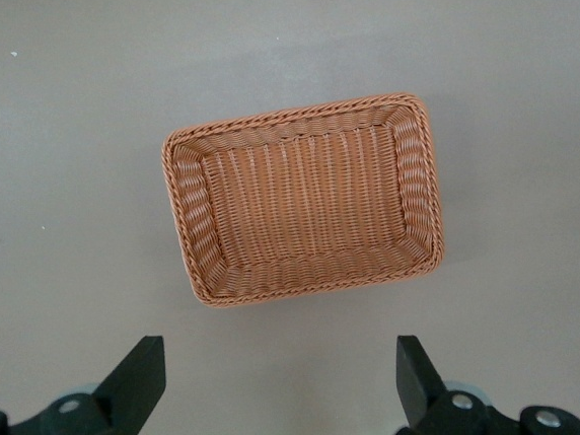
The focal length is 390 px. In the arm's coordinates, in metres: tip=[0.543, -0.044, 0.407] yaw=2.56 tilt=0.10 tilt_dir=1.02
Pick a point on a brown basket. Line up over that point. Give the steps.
Brown basket: pixel (313, 199)
Where the gripper would land: (298, 186)
Offset right in the picture ≈ 0.023 m
Offset up in the picture ≈ -0.018 m
Picture right, in the arm's axes = (cos(yaw), sin(yaw)) = (cos(2.56), sin(2.56)) = (-0.836, 0.549)
Picture up, in the arm's axes = (-sin(yaw), cos(yaw)) = (-0.549, -0.836)
Move = offset right × picture right + offset up × picture up = 0.023 × (-0.836, 0.549) + (-0.018) × (-0.549, -0.836) = (-0.009, 0.028) m
Goal = tip + move = (0.543, -0.044) + (-0.009, 0.028) = (0.534, -0.016) m
Length of the move = √((-0.009)² + 0.028²) = 0.029 m
Lined up before moving (within 0.02 m)? 0.029 ≥ 0.02, so no
